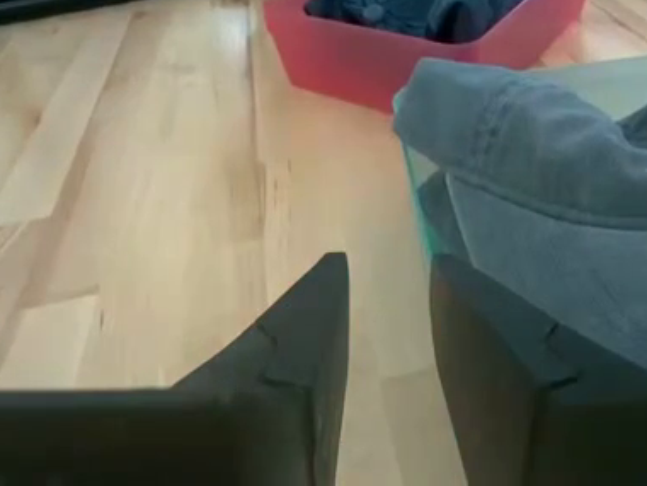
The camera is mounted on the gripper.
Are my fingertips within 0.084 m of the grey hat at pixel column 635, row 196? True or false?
false

